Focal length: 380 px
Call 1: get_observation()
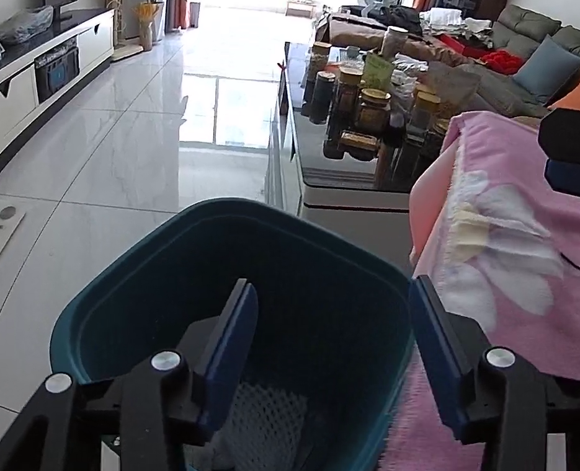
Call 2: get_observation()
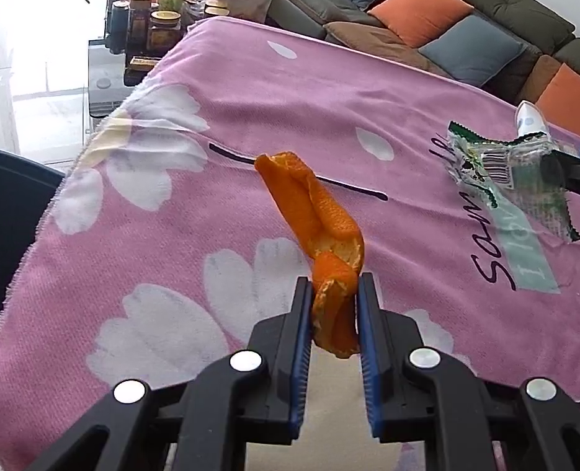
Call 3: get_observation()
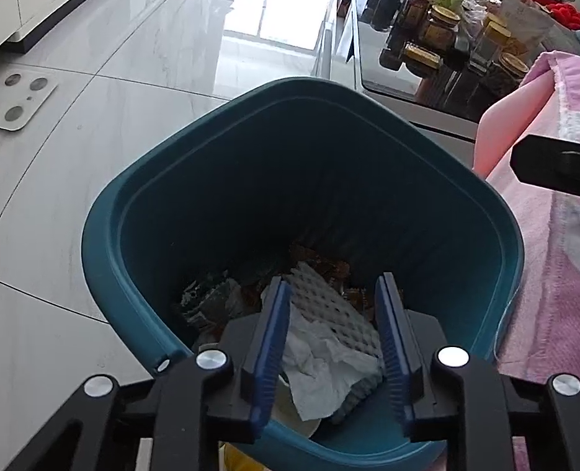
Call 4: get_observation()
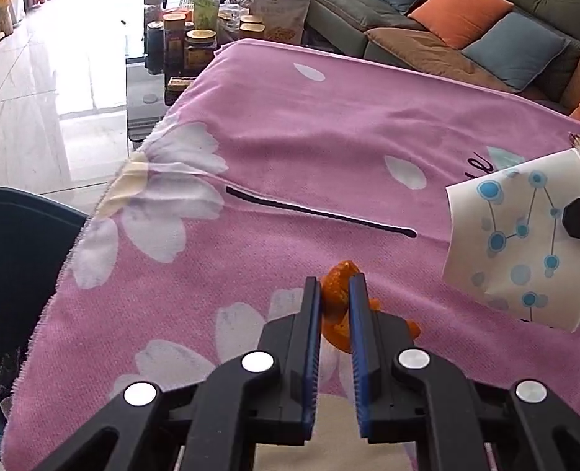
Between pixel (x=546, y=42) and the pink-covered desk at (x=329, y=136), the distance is 1.54 meters.
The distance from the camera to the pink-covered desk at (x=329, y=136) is 0.28 meters.
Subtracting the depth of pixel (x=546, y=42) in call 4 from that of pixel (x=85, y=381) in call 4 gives -1.04 meters.
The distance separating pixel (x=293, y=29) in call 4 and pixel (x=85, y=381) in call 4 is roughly 1.10 meters.
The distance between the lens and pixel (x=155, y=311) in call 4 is 0.17 meters.
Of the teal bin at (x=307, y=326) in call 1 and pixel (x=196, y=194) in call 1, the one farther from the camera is pixel (x=196, y=194) in call 1.
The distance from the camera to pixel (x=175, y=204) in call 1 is 1.29 meters.
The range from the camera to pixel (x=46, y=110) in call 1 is 1.55 meters.
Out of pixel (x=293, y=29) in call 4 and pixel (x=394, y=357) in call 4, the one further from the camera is pixel (x=293, y=29) in call 4.
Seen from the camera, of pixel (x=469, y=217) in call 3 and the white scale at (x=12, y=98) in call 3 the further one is the white scale at (x=12, y=98) in call 3.
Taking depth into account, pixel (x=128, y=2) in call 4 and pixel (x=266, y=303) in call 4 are 3.30 meters apart.
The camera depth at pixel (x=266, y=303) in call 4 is 0.19 meters.
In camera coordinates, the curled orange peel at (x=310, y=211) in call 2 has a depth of 0.14 meters.
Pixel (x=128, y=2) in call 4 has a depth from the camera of 2.52 meters.
